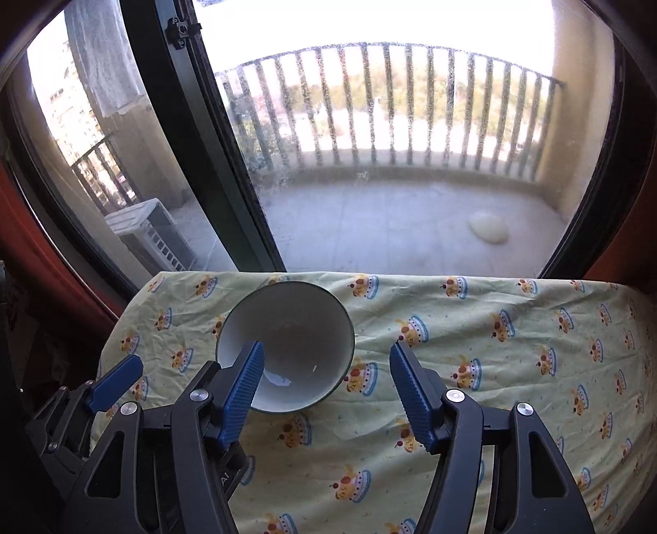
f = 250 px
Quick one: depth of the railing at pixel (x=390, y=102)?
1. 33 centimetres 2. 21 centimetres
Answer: 1
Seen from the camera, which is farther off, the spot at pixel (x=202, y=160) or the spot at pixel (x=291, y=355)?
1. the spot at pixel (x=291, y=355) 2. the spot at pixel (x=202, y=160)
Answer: 2
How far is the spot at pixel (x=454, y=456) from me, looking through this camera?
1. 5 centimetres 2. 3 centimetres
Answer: 1
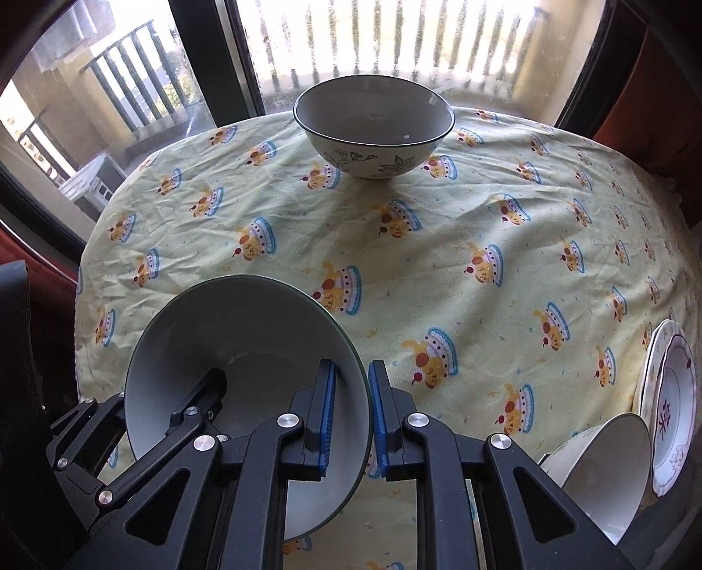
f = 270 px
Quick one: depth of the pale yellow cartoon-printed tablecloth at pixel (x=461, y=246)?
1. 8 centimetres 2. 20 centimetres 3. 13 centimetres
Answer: 2
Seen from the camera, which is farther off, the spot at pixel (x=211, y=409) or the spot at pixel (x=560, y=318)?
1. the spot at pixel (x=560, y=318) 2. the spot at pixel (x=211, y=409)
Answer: 1
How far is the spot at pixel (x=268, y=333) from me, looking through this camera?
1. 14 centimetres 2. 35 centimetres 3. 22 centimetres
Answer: 1
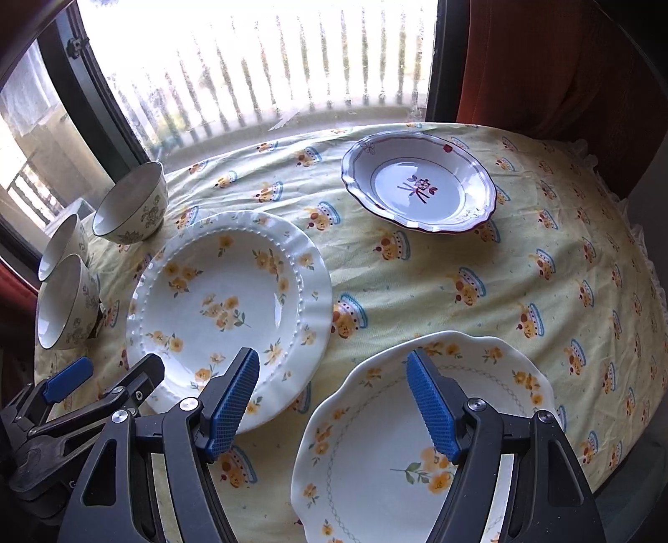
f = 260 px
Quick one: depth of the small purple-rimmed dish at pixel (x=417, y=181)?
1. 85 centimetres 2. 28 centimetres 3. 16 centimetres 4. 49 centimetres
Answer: 2
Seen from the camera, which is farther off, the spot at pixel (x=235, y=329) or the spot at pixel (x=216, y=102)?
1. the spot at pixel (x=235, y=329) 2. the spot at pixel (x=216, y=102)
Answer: 2
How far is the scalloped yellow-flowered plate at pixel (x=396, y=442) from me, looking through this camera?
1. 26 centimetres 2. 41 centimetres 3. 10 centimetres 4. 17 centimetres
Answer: 4
